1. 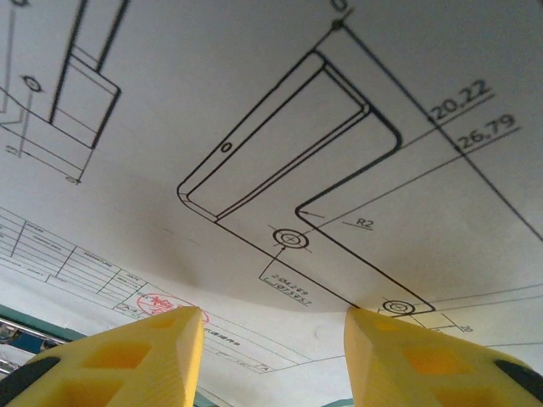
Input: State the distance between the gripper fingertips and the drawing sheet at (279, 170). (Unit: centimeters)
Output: 5.3 cm
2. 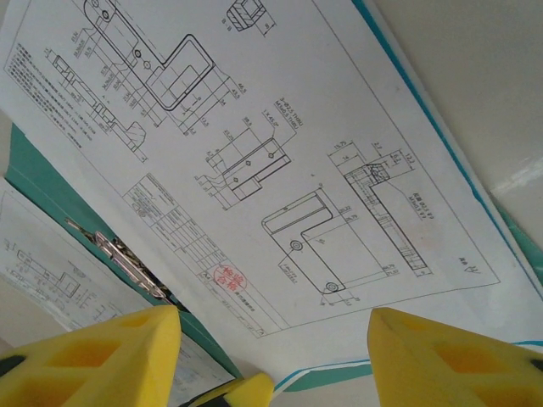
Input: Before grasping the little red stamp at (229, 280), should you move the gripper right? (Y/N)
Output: N
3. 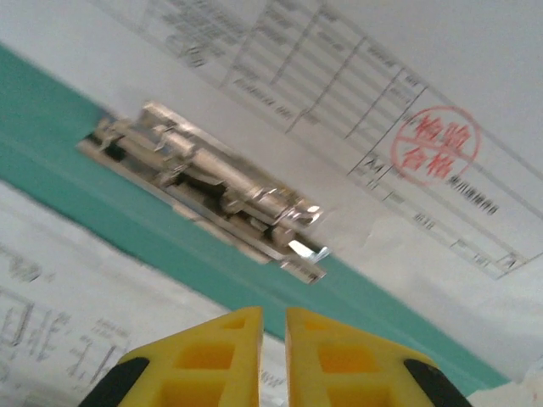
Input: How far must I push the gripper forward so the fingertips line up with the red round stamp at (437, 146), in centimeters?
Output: 3.2 cm
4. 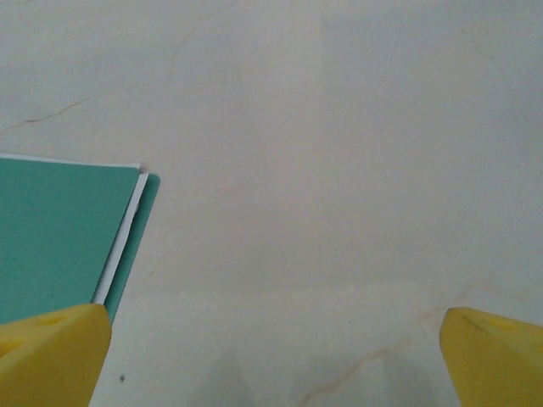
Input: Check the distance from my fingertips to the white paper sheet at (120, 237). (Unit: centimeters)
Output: 11.9 cm
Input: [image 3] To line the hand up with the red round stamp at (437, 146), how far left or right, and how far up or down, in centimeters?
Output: right 5.0 cm, then up 4.2 cm
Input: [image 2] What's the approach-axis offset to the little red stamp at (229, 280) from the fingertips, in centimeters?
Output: 12.1 cm
